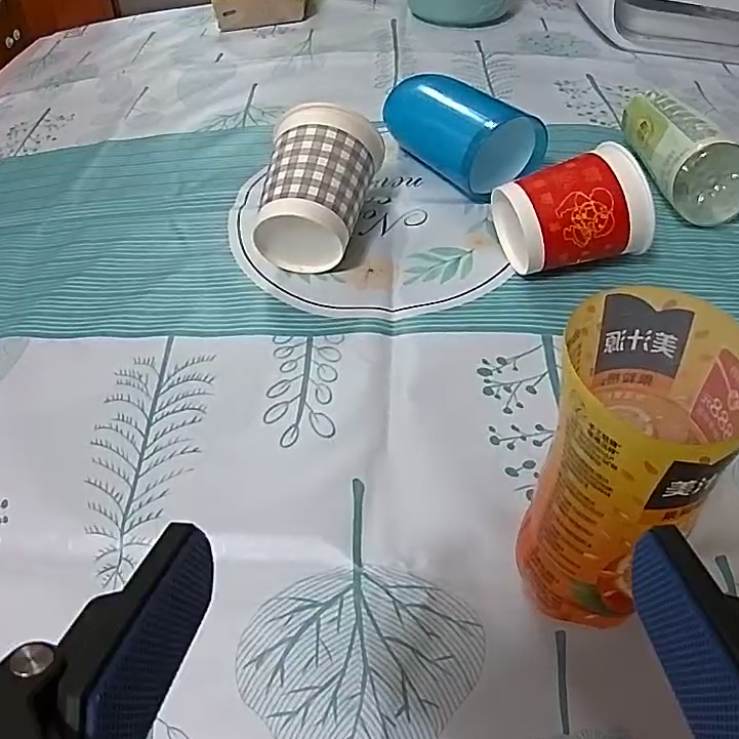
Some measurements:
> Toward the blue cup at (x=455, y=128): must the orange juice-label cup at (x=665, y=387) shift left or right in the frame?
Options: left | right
left
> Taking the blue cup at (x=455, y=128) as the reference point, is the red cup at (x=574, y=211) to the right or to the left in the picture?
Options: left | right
right
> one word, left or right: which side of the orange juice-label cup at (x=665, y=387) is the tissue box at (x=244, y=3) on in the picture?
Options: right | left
left
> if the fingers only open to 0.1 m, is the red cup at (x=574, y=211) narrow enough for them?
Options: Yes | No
Yes
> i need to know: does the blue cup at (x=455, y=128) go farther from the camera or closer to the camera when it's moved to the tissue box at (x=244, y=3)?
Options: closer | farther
farther
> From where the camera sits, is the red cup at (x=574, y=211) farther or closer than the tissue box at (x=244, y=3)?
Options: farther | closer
closer
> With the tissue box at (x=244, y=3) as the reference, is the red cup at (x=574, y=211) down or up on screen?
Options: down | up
down
